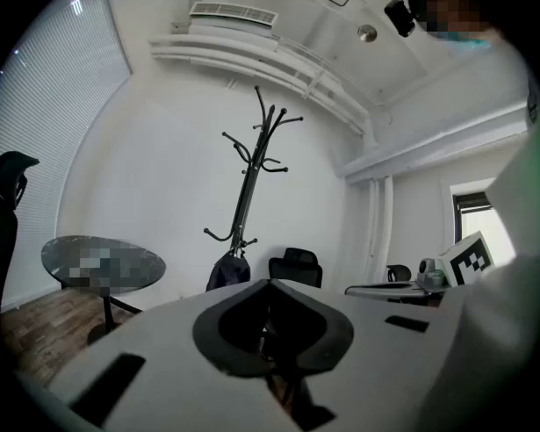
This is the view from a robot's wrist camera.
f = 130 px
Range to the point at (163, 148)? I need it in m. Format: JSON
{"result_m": 0.946}
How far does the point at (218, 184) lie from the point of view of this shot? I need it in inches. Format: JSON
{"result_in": 43.0}
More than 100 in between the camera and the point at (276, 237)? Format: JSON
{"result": false}
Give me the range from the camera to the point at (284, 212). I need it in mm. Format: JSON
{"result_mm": 1265}
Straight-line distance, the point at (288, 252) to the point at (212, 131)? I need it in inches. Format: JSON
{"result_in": 53.3}
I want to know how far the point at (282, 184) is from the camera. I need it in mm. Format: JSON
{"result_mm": 1282}
